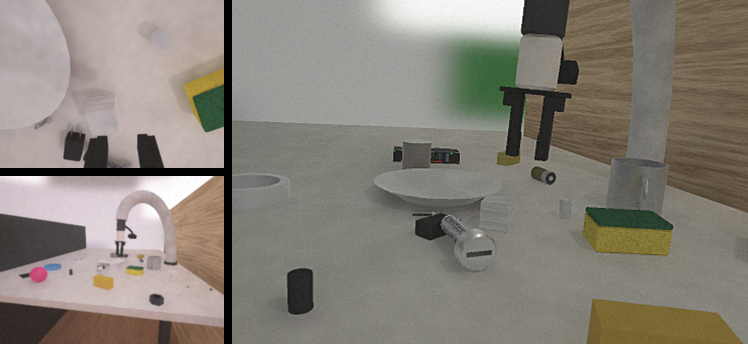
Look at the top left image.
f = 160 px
depth of the charger at (73, 145) relative to the plate at (18, 63), how much more
Measure in m.

0.035

depth of the bolt at (47, 120) relative to the spot at (114, 41), how much more
Measure in m.

0.045

depth of the spot at (38, 157) relative to the spot at (151, 89), how much more
Measure in m.

0.068

